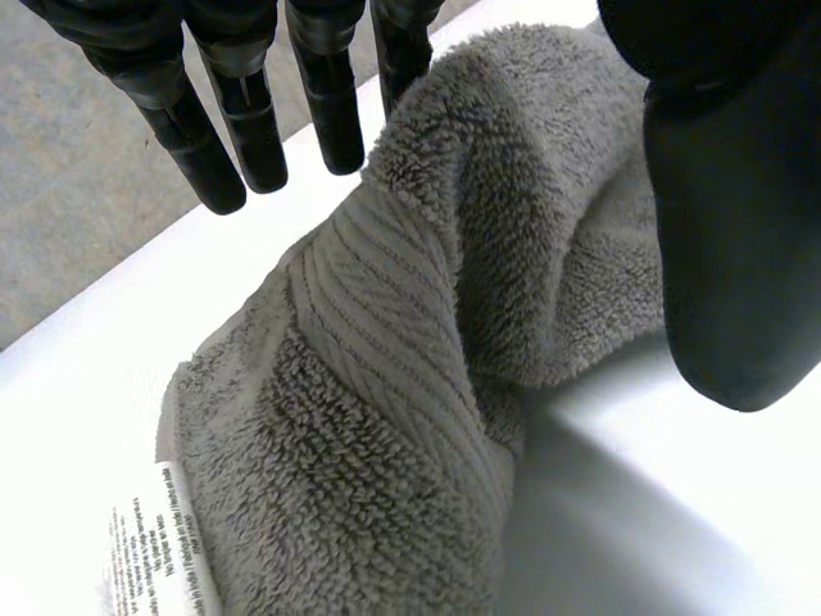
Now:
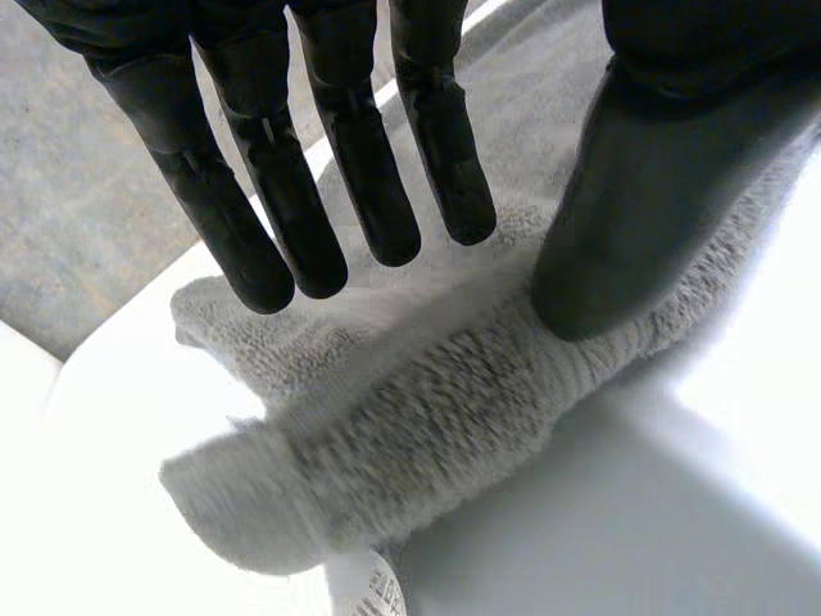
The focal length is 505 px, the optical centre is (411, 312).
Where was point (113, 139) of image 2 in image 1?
[36, 163]
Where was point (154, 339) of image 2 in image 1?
[71, 359]
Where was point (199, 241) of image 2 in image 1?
[121, 262]
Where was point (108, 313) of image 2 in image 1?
[25, 328]
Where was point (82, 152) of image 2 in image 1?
[3, 174]
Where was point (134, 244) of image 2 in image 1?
[54, 263]
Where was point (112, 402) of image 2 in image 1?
[25, 420]
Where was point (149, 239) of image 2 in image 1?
[71, 258]
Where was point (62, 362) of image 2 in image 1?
out of view
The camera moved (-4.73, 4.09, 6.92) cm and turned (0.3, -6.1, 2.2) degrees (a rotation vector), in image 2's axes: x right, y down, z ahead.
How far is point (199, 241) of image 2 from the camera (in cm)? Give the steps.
Same point in image 1: (121, 262)
Lens distortion: small
Corrected for the turn = (121, 262) rotated by (-0.3, 6.1, -2.2) degrees = (187, 277)
Parallax in y = 277 - 241 = 36 px
Pixels from centre = 277 - 312 = -35 px
Depth = (focal length * move down - pixels from centre * move ahead) / parallax = (505 * 4.09 - (-35) * 6.92) / 36 = (2065.45 - (-242.2)) / 36 = 2307.65 / 36 = 64.1 cm
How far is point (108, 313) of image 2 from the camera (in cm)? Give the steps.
Same point in image 1: (25, 328)
Lens distortion: small
Corrected for the turn = (25, 328) rotated by (-0.3, 6.1, -2.2) degrees = (105, 342)
Parallax in y = 342 - 313 = 29 px
Pixels from centre = 342 - 312 = 30 px
Depth = (focal length * move down - pixels from centre * move ahead) / parallax = (505 * 4.09 - 30 * 6.92) / 29 = (2065.45 - 207.6) / 29 = 1857.85 / 29 = 64.1 cm
